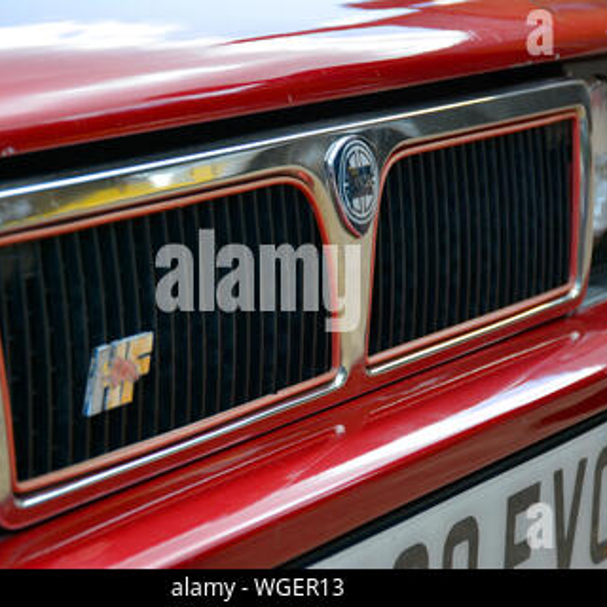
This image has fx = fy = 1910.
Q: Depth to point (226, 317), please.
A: 1.322 meters.
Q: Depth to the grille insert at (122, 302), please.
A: 1.245 meters.
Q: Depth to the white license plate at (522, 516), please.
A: 1.451 meters.
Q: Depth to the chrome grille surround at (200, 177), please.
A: 1.273 meters.
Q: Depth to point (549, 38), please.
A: 1.541 meters.
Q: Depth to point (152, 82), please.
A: 1.244 meters.
